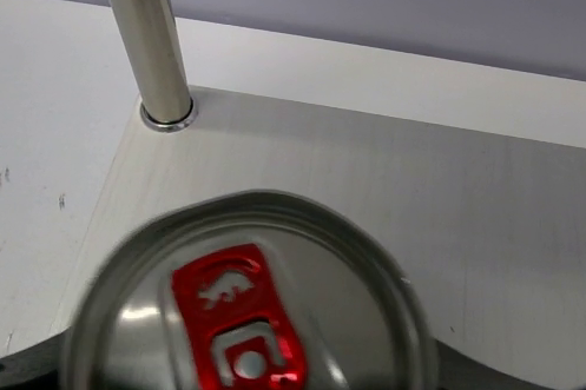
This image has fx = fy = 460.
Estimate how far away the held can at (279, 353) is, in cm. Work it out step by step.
Actual span ≈ 6.7 cm
Edges: (65, 353), (433, 353)
Span in the image = 433 − 65 = 368 px
Distance from the camera = focal length × actual span ÷ span in the image = 460 × 6.7 ÷ 368 = 8.4 cm
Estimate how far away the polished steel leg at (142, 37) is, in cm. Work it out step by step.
Actual span ≈ 2.3 cm
Edges: (124, 43), (176, 27)
Span in the image = √((176 − 124)² + (43 − 27)²) = 54 px
Distance from the camera = focal length × actual span ÷ span in the image = 460 × 2.3 ÷ 54 = 19.6 cm
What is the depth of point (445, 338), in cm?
20.2
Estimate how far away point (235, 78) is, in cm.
34.2
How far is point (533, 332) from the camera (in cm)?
20.4
